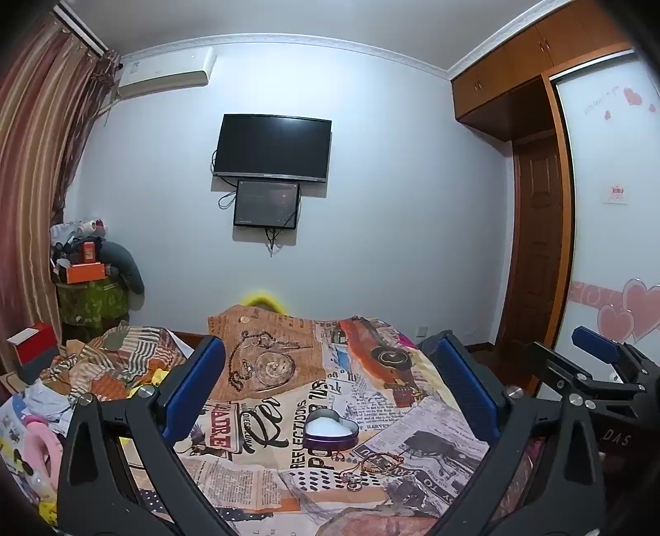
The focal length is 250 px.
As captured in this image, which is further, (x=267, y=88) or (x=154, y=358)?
(x=267, y=88)

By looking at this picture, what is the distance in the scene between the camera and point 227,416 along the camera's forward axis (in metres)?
0.40

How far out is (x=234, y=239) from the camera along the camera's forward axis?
60.47 inches

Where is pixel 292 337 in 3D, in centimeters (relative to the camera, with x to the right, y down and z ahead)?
(-13.0, 24.8, 84.1)

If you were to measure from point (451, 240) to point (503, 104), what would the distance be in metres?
1.16

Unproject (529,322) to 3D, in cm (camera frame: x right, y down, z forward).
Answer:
(162.2, 46.5, 155.7)

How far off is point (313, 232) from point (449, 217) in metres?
1.06

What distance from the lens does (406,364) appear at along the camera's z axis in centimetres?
82.6

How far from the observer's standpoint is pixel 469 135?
68.86 inches

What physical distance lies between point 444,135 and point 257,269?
1.76 meters

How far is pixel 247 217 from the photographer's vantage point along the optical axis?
1.47 metres

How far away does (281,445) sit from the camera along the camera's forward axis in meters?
0.36

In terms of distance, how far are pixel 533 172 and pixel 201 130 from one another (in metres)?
2.62

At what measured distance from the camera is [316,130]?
4.831ft

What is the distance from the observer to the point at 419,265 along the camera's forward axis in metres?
1.79

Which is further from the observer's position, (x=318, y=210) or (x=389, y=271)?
(x=389, y=271)

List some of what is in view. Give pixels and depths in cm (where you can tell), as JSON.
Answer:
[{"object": "purple heart-shaped tin", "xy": [331, 431], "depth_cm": 38.6}, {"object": "newspaper-print cloth", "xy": [413, 433], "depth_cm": 39.3}, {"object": "TV", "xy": [272, 149], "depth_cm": 143.7}, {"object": "red box", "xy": [33, 349]}]

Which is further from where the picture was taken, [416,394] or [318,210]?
[318,210]
